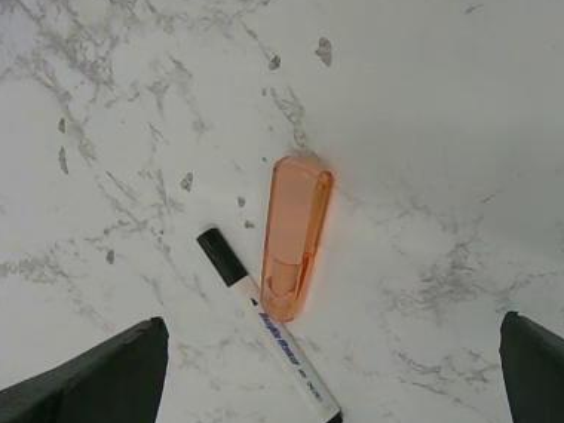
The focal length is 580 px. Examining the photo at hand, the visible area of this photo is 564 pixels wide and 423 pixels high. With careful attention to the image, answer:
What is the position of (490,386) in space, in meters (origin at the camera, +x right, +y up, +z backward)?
(0.094, -0.079, -0.249)

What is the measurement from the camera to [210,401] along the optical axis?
353 mm

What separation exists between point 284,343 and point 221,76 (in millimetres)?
134

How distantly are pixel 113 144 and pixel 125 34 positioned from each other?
59 mm

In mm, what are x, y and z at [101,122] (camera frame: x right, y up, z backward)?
(-96, 47, -327)

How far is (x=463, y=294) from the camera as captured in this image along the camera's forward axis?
24.4 cm

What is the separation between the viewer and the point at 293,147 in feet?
0.877

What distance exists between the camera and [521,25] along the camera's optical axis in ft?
0.665

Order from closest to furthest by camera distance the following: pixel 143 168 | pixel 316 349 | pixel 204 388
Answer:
pixel 316 349 < pixel 143 168 < pixel 204 388

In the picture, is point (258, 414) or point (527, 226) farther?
point (258, 414)

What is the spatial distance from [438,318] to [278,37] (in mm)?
141

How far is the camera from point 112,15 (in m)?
0.300

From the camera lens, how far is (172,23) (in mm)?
282

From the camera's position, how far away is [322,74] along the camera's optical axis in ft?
0.817

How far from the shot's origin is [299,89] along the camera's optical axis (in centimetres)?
25.7

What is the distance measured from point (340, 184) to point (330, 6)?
7.4 cm

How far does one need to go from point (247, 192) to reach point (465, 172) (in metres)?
0.109

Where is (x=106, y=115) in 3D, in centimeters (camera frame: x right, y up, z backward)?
(-9.3, 5.1, -32.3)

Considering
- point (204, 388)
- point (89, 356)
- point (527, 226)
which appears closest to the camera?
point (89, 356)

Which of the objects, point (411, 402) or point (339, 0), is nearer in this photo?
point (339, 0)

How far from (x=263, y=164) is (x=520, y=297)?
0.428 feet

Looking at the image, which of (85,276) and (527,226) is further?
(85,276)

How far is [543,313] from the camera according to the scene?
22.7 cm
